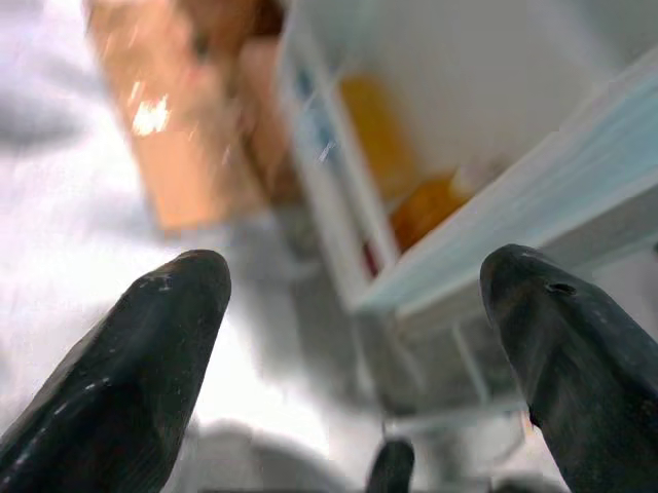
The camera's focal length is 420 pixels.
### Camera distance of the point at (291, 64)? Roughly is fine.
approx. 482mm

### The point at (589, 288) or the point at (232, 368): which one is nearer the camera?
the point at (589, 288)

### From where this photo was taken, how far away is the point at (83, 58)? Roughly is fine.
approx. 828mm

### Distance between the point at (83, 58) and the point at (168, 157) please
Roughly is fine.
approx. 275mm

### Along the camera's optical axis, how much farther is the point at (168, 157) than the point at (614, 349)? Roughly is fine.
approx. 736mm

